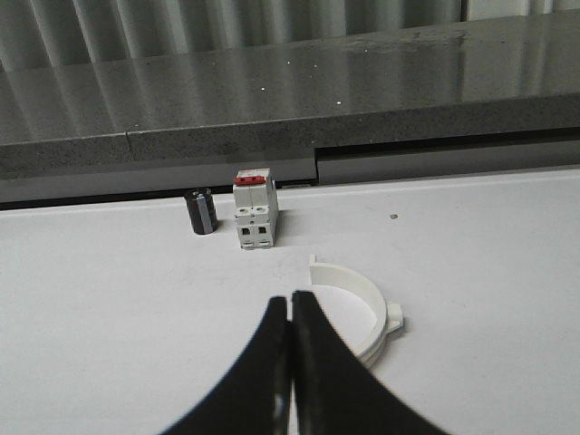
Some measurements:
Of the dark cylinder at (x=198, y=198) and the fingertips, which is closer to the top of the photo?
the dark cylinder at (x=198, y=198)

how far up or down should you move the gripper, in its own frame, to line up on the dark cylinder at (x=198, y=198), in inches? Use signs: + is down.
3.6

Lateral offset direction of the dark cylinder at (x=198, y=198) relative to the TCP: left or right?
left

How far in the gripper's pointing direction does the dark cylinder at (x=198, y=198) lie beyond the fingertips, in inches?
14.2

